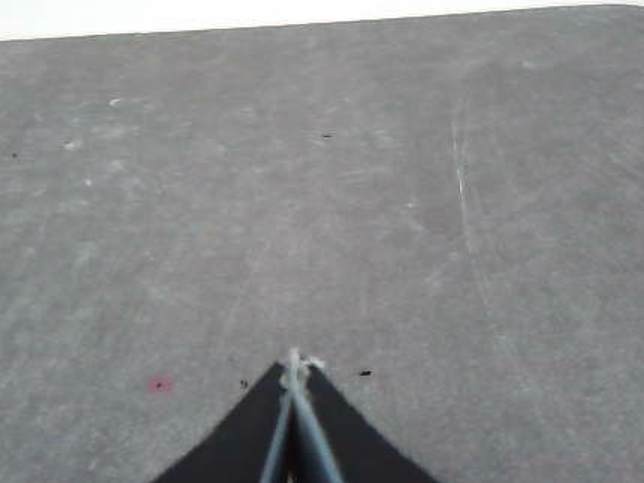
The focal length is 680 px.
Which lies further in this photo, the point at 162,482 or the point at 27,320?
the point at 27,320

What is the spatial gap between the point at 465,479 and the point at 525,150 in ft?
0.914

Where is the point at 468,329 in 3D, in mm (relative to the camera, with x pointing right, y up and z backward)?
(68, -41, -317)

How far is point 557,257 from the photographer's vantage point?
36.3 centimetres

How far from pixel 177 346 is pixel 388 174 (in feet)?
0.645

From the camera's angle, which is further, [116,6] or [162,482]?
[116,6]

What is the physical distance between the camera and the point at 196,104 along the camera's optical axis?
0.548m

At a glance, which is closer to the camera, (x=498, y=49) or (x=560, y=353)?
(x=560, y=353)

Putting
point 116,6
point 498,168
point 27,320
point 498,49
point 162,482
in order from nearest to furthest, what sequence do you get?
point 162,482 < point 27,320 < point 498,168 < point 498,49 < point 116,6

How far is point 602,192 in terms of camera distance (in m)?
0.418

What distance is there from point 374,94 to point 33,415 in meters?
0.377

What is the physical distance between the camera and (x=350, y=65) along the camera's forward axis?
2.031ft

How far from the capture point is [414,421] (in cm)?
27.1

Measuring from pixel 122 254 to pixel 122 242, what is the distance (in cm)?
1.3

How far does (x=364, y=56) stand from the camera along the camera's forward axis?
2.094 ft

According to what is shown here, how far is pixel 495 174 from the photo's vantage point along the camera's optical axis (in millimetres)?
440

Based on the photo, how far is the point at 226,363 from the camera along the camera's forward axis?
0.986 ft

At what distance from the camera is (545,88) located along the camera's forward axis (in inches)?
22.02

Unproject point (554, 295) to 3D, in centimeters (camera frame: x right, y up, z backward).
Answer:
(11.3, -2.6, -33.6)

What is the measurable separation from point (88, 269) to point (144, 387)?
100 millimetres

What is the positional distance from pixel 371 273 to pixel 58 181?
22.7 centimetres

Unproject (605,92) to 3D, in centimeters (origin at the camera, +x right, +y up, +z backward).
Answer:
(22.3, 11.7, -54.7)

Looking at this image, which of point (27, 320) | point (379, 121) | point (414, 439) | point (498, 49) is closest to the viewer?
point (414, 439)
